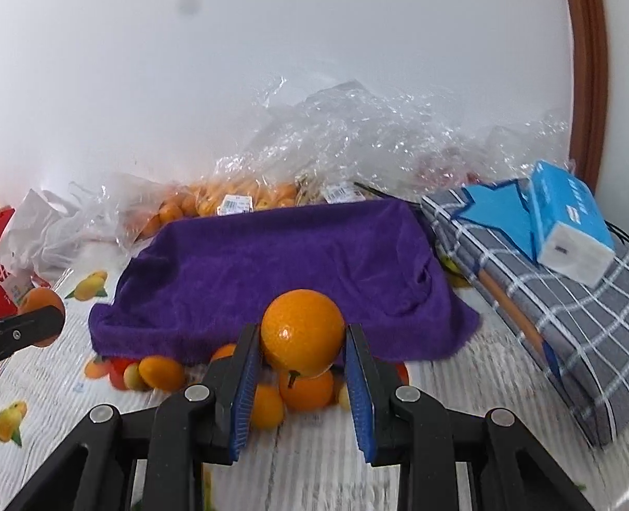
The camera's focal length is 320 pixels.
(1) what depth is the point at (367, 218) at
A rough figure will do.
Solution: That's 40 cm.
(2) I'd like the distance from the camera to the point at (246, 388). A rough figure will do.
Solution: Somewhere near 8 cm.
(3) What's the distance from my viewpoint to the point at (125, 297)? A rough figure will do.
Solution: Somewhere near 31 cm.
